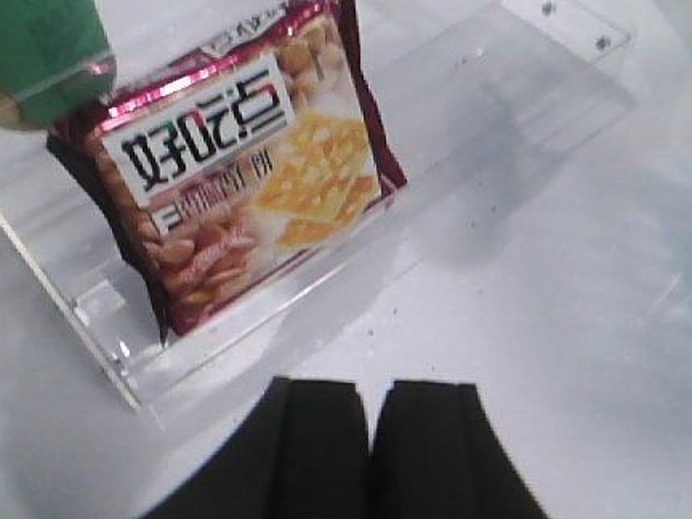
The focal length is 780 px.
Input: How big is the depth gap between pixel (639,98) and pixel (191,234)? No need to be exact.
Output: Approximately 13 cm
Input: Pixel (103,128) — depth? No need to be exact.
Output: Approximately 30 cm
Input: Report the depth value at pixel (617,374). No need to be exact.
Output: Approximately 37 cm
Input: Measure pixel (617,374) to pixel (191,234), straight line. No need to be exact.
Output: Approximately 21 cm
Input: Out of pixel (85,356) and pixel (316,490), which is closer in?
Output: Pixel (316,490)
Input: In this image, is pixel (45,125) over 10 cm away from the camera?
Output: Yes
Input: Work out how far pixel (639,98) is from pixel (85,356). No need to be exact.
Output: Approximately 35 cm
